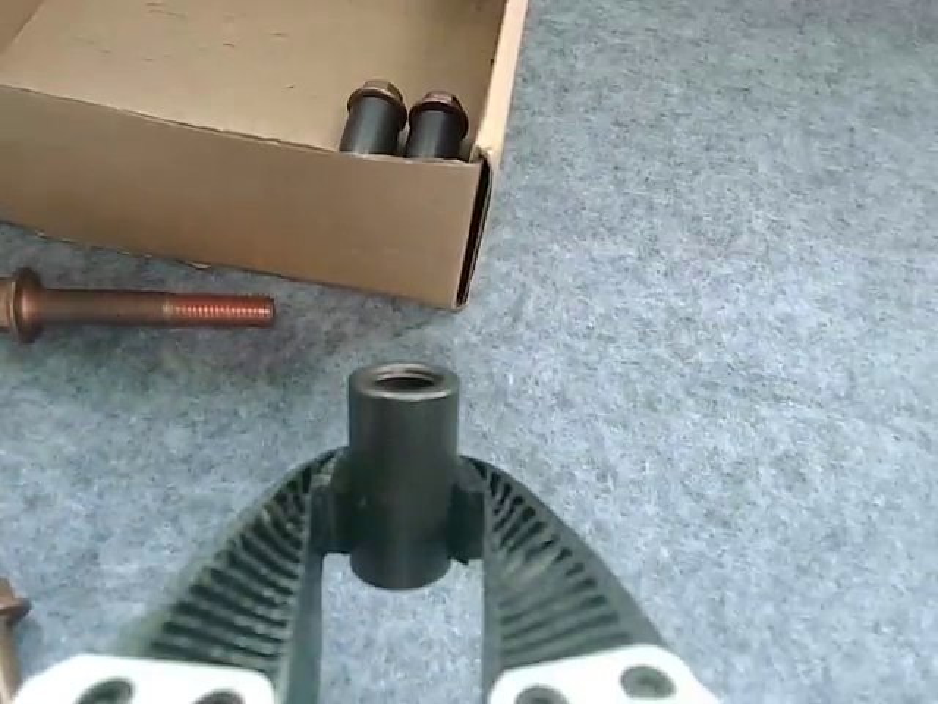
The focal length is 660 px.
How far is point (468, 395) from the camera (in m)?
0.190
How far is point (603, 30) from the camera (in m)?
0.279
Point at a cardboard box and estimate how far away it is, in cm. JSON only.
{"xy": [249, 189], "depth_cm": 16.4}
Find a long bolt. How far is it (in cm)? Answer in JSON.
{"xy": [139, 308], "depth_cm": 18.4}
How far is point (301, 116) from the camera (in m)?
0.235
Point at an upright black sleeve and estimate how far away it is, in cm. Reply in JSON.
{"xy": [402, 440], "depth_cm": 10.6}
